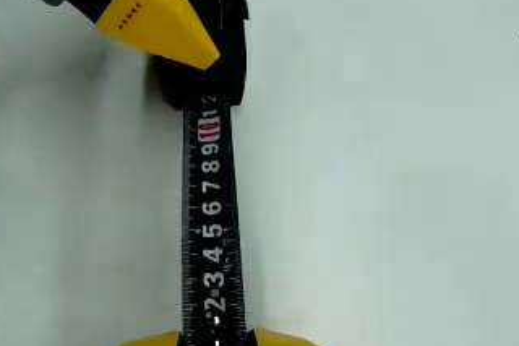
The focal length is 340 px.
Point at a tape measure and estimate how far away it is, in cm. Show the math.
Position in the image: (211, 255)
Opposite edges: (184, 229), (238, 227)
Apparent size = sqrt((238 - 184)^2 + (229 - 227)^2) = 54 px
True size ≈ 2.0 cm
Depth = focal length * true size / apparent size = 340 * 2.0 / 54 = 12.6 cm
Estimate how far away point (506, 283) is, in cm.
11.5
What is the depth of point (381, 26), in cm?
19.7
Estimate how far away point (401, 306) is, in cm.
12.2
